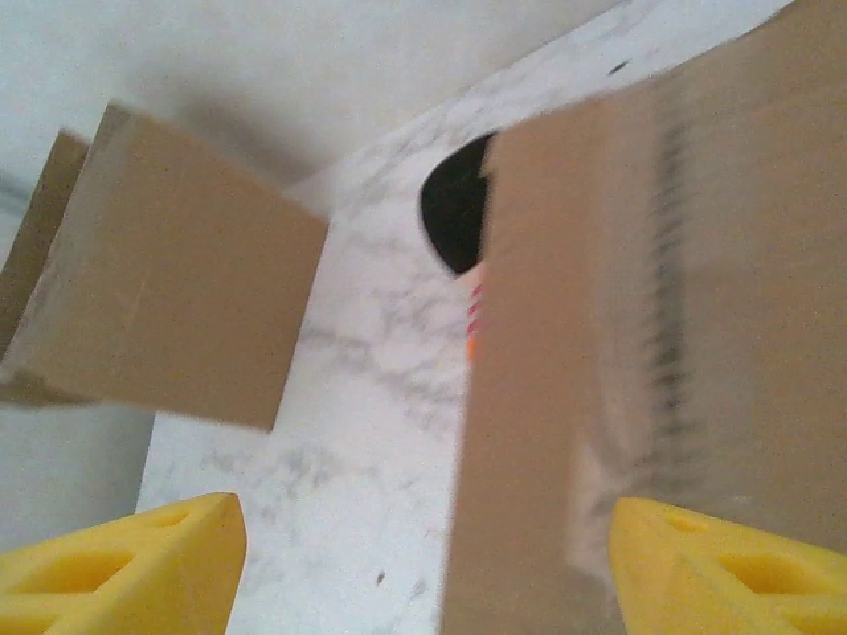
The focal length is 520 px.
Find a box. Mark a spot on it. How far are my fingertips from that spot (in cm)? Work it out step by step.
Where the fingertips would meet: pixel (426, 522), depth ~ 9.3 cm
Box: pixel (156, 278), depth ~ 42.7 cm
Ahead = object depth - fingertip depth = 42.7 - 9.3 = 33.4 cm
Right of the fingertips ~ -22.0 cm
Down from the fingertips ~ -7.2 cm
Distance = sqrt(ahead**2 + right**2 + down**2) = sqrt(33.4**2 + (-22.0)**2 + (-7.2)**2) = 40.6 cm
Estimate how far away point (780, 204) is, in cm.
13.6
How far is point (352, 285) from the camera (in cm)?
50.9
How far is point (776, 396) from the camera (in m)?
0.124
